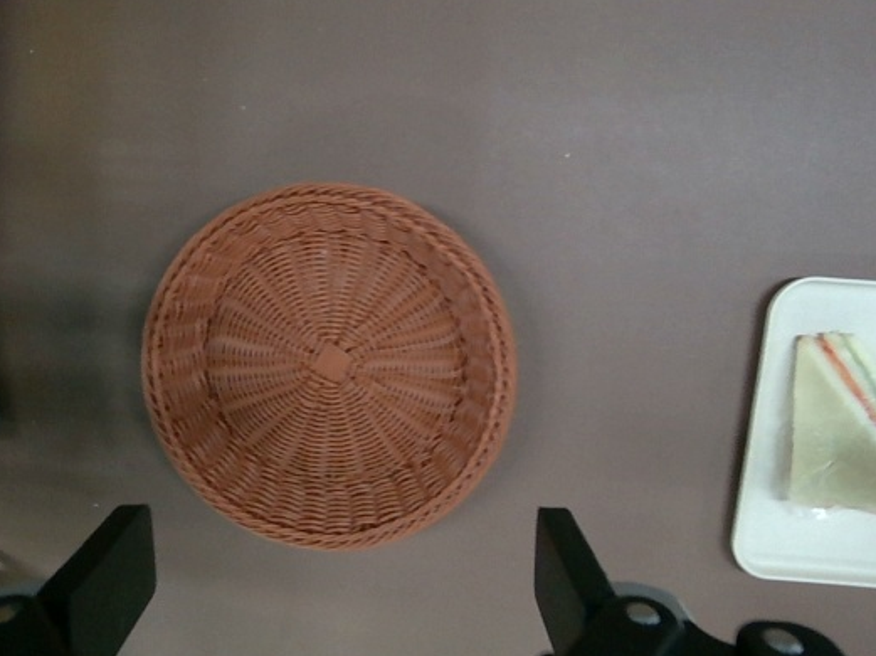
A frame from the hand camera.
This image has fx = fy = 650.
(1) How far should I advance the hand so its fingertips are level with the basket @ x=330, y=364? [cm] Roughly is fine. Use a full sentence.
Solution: Ignoring sideways offset, the basket @ x=330, y=364 is ahead of the fingertips along the tool axis by 38 cm.
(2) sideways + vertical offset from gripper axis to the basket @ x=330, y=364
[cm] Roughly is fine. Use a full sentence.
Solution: Aligning the claw with the basket @ x=330, y=364 in the tool frame takes 4 cm left and 6 cm down.
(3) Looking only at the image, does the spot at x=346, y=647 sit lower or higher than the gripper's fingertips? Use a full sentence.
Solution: In the image, the spot at x=346, y=647 appears lower than the gripper's fingertips.
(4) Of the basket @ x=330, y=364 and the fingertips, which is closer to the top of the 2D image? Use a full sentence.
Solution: The basket @ x=330, y=364 is closer to the top edge than the fingertips.
